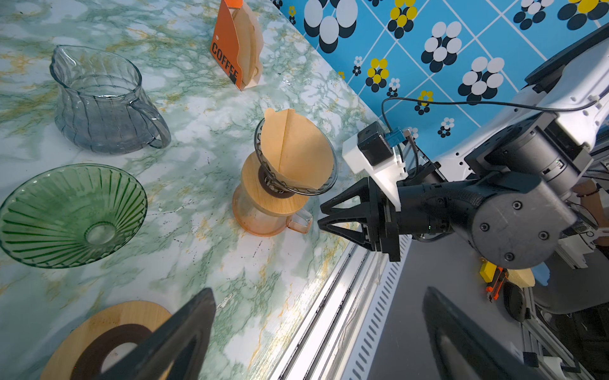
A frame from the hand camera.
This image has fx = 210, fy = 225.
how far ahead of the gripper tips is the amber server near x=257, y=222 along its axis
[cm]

19 cm

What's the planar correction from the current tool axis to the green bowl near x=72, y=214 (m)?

0.27 m left, 0.05 m down

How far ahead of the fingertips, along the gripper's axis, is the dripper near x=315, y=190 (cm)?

14 cm

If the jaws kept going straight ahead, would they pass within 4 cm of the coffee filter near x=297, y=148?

yes

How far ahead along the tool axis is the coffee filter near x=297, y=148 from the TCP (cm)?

21 cm

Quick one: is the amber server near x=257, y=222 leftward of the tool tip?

yes

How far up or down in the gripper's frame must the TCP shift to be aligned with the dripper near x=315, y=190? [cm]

3 cm down

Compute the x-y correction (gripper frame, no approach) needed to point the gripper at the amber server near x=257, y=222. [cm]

8 cm left, 11 cm down

